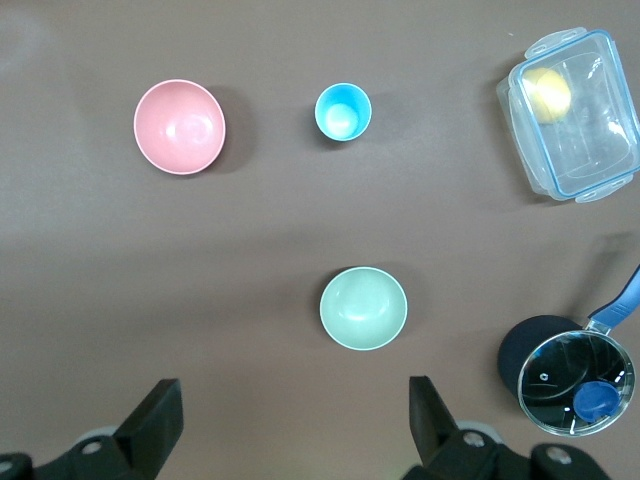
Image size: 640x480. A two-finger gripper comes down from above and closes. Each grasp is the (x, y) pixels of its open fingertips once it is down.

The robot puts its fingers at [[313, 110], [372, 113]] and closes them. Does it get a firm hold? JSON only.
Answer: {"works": true}

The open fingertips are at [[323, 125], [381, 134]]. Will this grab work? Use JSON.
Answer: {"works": false, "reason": "finger_hits_object"}

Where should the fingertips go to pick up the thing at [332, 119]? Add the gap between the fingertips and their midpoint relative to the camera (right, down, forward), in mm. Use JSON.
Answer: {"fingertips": [[313, 111], [371, 120]], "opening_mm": 90, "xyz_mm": [31, -192, 592]}

